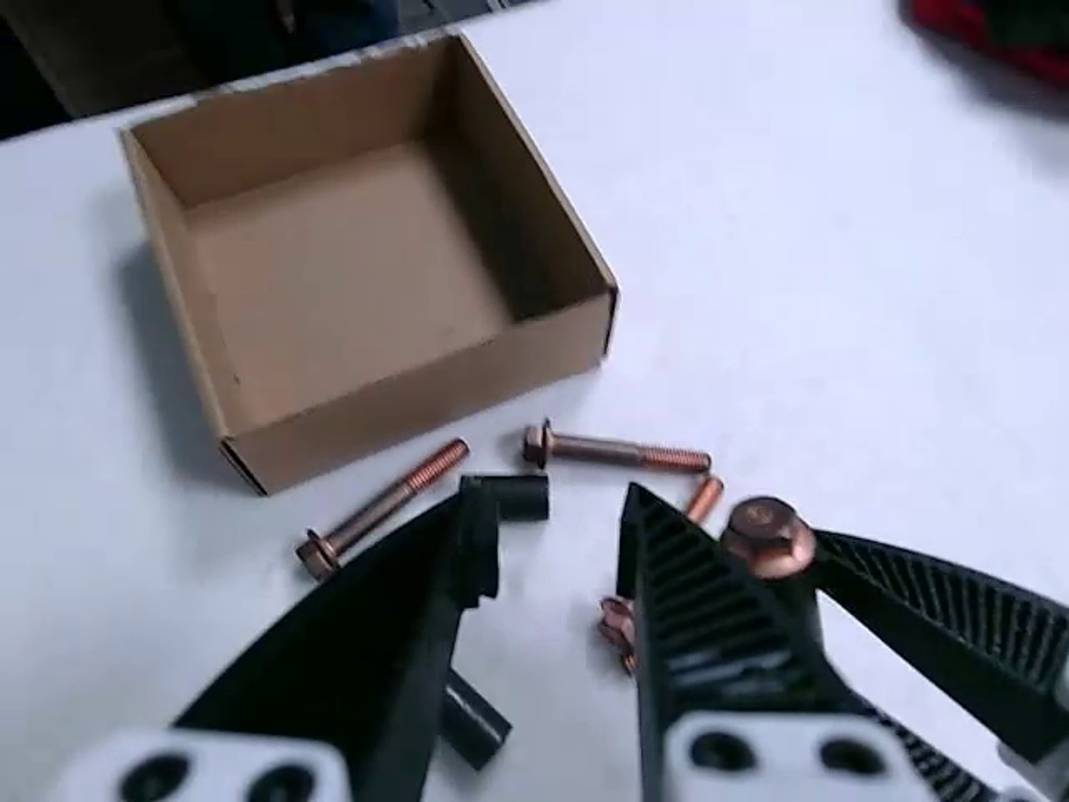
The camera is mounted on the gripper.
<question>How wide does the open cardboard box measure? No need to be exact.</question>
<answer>164 millimeters.</answer>
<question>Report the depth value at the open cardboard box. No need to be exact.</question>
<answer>305 millimeters.</answer>
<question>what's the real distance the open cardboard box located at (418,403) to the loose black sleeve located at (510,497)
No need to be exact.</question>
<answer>54 millimeters.</answer>
